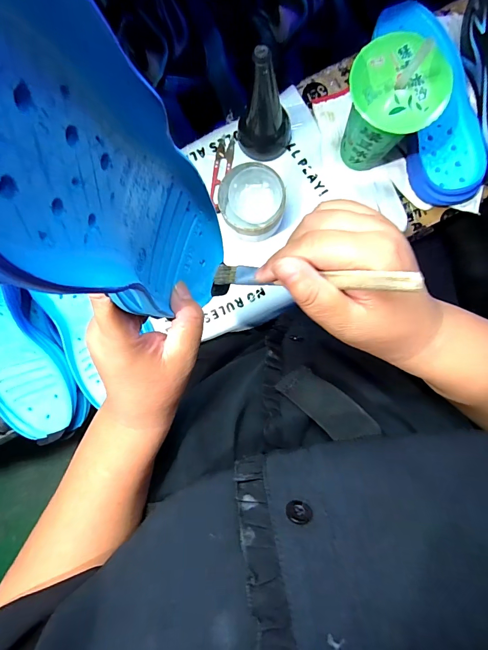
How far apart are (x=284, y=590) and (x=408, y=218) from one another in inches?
17.68

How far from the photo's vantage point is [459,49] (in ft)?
1.412

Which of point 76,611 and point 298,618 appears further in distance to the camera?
point 76,611

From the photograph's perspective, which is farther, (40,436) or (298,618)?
(40,436)

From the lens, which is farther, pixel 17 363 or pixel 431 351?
pixel 17 363

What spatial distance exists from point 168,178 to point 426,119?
0.280 metres

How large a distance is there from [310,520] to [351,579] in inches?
1.10

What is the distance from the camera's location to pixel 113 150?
0.441 ft

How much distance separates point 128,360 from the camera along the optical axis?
22.4cm

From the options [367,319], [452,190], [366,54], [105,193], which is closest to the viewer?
[105,193]

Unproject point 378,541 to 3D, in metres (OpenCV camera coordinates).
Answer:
(0.064, 0.103, 0.164)

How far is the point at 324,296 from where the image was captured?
199 mm

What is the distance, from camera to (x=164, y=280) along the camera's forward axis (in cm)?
23.2

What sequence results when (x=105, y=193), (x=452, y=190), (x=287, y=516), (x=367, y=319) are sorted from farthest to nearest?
(x=452, y=190)
(x=367, y=319)
(x=287, y=516)
(x=105, y=193)

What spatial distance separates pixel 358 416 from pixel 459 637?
0.127 metres

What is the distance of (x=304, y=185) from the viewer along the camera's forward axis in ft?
1.528

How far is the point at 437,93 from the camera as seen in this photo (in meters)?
0.328

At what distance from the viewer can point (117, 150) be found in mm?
136

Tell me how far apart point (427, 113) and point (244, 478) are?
0.363 metres

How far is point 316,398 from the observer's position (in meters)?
0.265

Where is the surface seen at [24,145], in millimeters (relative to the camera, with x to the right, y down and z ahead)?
(-61, -50, 96)

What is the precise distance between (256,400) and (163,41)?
20.26 inches

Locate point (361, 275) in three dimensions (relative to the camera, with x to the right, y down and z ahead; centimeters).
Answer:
(6.5, -2.7, 19.0)
